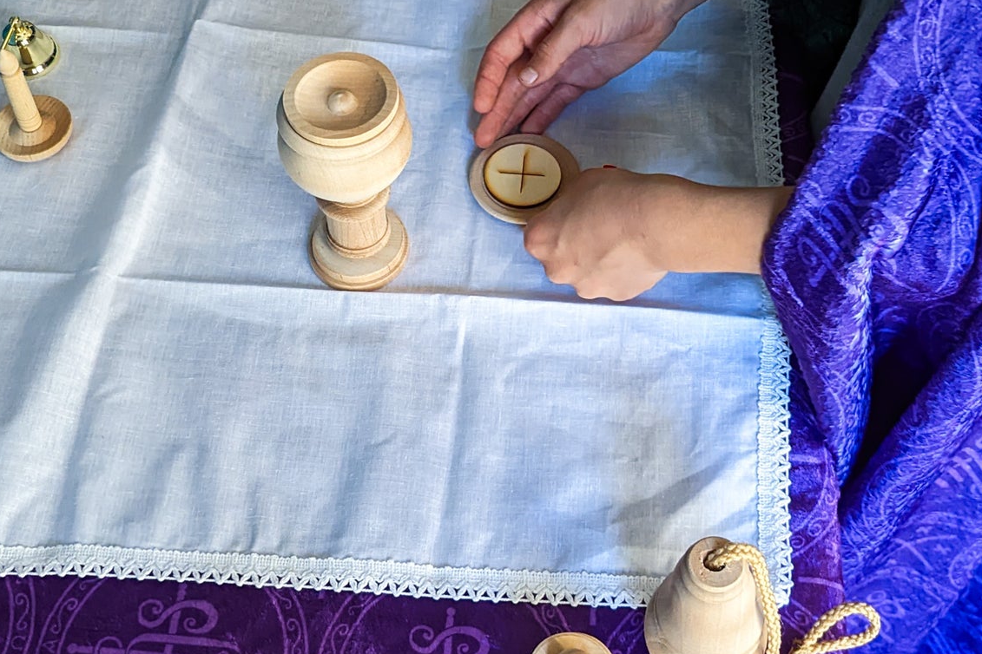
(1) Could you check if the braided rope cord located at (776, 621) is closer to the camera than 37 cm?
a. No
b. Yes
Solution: a
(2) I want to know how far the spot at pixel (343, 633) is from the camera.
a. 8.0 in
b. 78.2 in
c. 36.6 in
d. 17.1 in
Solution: c
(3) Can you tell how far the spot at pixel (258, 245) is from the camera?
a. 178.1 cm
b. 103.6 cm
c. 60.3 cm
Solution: b
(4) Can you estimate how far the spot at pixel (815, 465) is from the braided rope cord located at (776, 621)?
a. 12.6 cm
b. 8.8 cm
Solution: a
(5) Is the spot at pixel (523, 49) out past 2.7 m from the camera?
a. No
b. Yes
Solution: a
